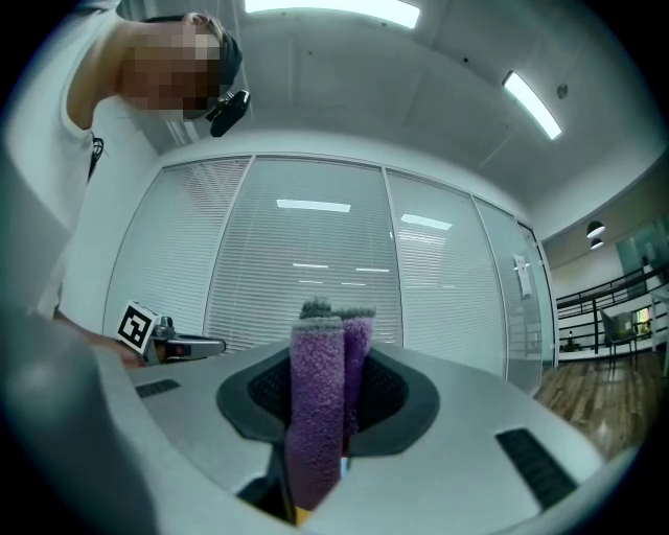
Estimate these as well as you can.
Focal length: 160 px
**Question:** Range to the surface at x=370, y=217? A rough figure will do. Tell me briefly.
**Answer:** It's 40 inches away.

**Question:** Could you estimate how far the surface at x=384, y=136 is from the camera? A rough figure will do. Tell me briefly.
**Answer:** About 56 inches from the camera.

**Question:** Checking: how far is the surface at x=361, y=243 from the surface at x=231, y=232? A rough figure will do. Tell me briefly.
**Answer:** Somewhere around 32 inches.

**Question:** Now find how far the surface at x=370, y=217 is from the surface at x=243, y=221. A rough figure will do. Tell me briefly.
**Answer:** Close to 33 inches.

